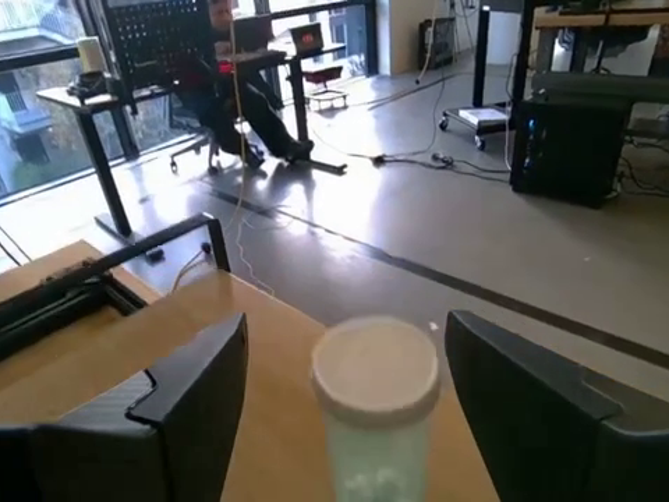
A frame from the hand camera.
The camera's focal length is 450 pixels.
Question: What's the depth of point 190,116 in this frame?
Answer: 303 centimetres

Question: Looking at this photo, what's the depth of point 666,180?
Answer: 252 centimetres

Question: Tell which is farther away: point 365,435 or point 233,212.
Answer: point 233,212

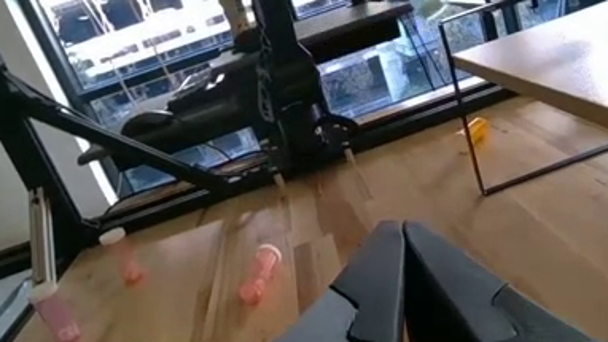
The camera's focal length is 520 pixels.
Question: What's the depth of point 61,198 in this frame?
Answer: 76 centimetres

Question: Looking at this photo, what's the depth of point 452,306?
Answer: 7 centimetres

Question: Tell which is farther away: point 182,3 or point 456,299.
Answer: point 182,3

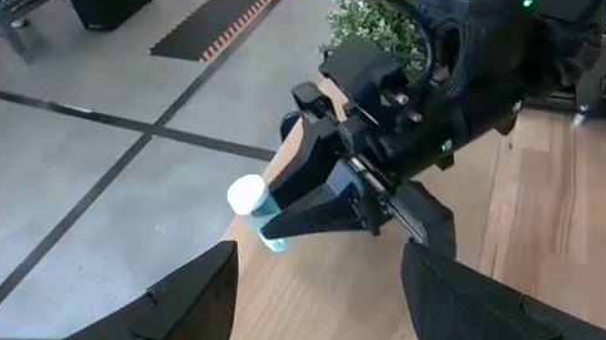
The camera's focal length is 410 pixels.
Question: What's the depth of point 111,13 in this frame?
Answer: 301 centimetres

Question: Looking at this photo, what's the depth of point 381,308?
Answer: 28 centimetres

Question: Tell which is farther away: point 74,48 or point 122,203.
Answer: point 74,48

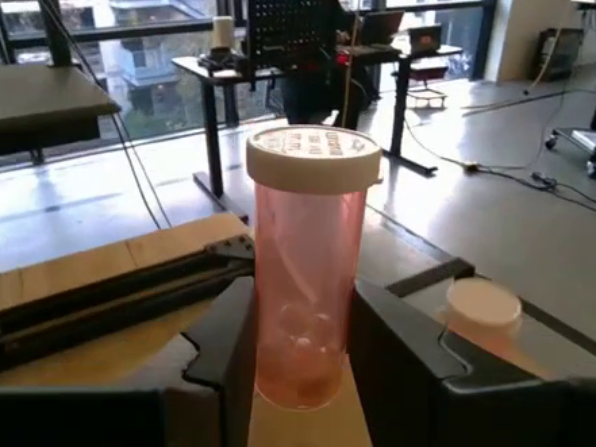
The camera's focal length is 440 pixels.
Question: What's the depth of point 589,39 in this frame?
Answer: 452 centimetres

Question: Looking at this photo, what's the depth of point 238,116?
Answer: 369 centimetres

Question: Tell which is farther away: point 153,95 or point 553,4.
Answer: point 553,4

